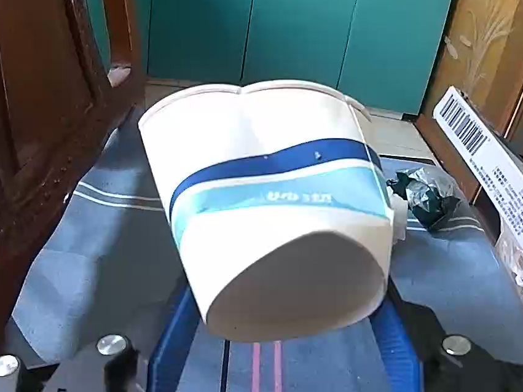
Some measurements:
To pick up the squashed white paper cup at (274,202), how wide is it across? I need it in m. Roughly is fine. I'd put it at 0.06 m.
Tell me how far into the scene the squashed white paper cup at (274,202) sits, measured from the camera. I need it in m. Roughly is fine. It's about 0.09 m away.
